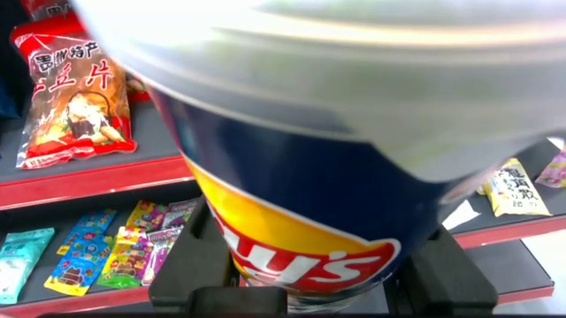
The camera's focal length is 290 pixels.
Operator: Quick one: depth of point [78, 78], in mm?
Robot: Somewhere near 447 millimeters.
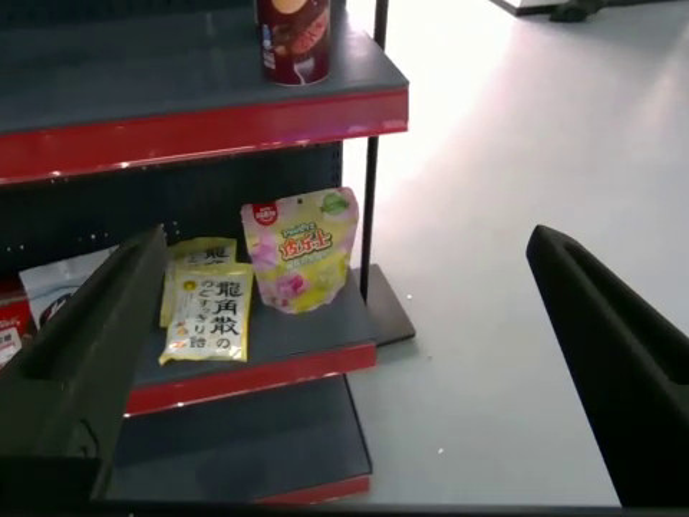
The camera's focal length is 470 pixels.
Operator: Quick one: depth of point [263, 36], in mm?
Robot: Somewhere near 418 millimeters.
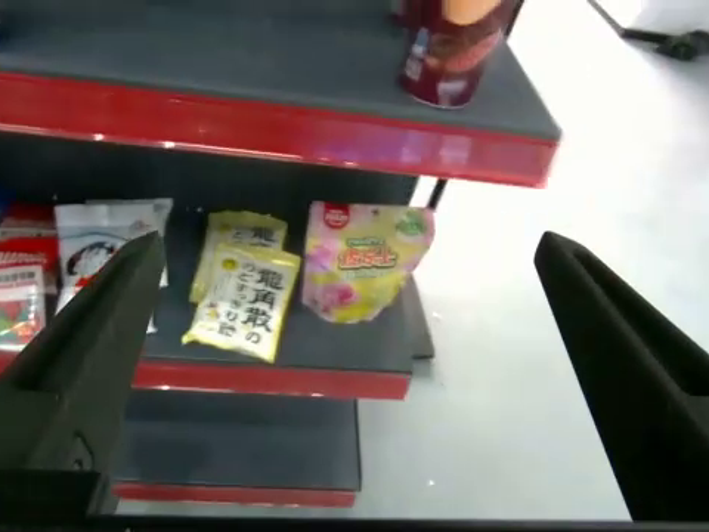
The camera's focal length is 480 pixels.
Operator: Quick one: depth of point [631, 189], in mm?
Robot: Somewhere near 2191 millimeters.
